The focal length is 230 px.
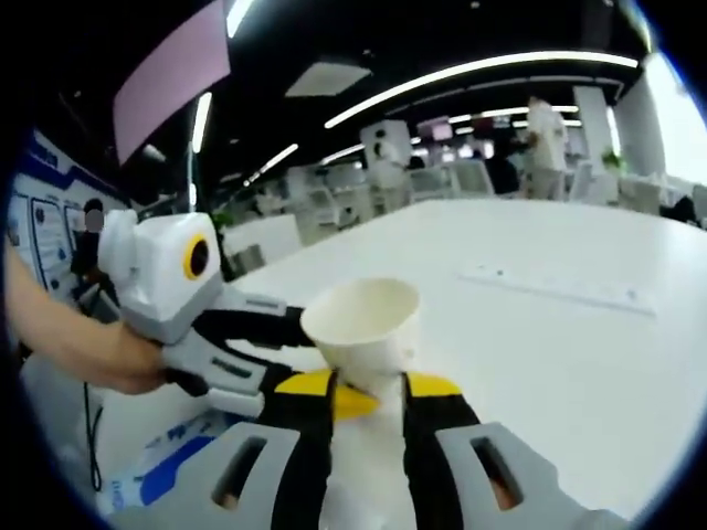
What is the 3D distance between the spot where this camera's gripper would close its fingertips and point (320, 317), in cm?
5.2

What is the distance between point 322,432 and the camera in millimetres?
60

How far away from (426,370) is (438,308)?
0.296ft

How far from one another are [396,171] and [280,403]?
133.22 inches

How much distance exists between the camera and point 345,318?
0.530 ft

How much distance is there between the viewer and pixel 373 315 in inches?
6.36

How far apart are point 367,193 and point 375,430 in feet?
13.18

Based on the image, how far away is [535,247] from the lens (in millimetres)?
320

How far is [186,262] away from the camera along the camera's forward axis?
3.91 inches

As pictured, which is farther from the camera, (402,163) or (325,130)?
(325,130)

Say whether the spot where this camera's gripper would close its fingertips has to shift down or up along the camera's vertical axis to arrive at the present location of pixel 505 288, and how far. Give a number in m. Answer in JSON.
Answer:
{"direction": "up", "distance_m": 0.032}

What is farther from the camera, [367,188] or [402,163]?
[367,188]

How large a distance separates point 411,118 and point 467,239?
5362 millimetres

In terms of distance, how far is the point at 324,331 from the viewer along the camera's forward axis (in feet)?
0.47

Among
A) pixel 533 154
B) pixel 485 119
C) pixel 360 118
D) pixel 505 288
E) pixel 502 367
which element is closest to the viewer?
pixel 502 367

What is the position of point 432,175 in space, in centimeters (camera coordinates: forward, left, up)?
(270.5, -84.6, 119.6)

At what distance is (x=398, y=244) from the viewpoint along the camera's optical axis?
0.49 meters

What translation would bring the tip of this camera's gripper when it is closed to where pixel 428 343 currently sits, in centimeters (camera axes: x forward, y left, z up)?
(7.3, -4.6, -1.2)

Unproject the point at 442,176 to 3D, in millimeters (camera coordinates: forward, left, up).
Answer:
(2685, -973, 1184)

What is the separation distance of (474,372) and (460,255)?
241 mm

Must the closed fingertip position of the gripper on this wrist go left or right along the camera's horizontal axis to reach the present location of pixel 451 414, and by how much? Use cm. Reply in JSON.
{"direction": "right", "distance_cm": 1.8}

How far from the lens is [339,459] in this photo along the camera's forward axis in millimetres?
113

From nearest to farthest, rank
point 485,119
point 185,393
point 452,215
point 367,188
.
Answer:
1. point 185,393
2. point 452,215
3. point 485,119
4. point 367,188

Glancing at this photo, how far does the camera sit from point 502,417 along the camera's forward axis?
111 millimetres

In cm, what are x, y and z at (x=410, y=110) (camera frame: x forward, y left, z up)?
(441.6, -103.3, 364.7)

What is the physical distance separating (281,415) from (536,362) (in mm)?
182

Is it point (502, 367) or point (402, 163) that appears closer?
point (502, 367)
